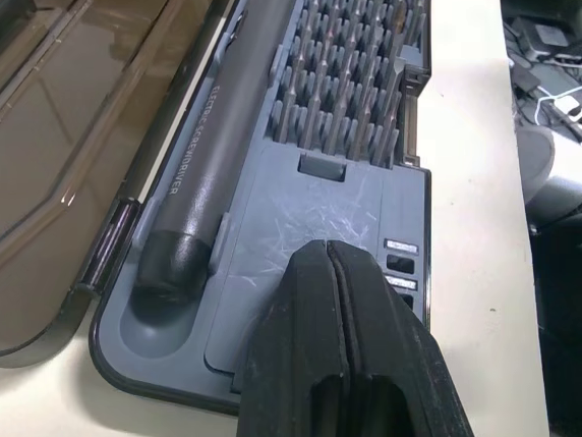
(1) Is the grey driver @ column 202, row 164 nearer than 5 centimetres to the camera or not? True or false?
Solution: False
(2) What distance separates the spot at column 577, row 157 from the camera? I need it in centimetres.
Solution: 30.2 centimetres
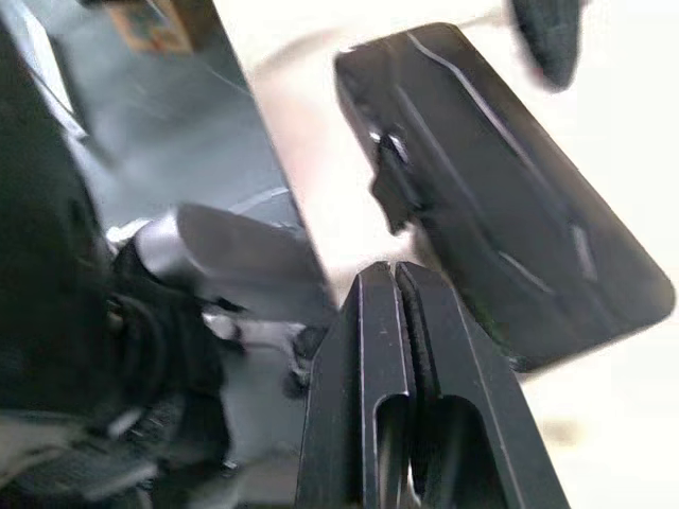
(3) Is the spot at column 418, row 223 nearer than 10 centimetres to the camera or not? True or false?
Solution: False
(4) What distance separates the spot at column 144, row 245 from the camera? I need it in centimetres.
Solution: 36.4 centimetres
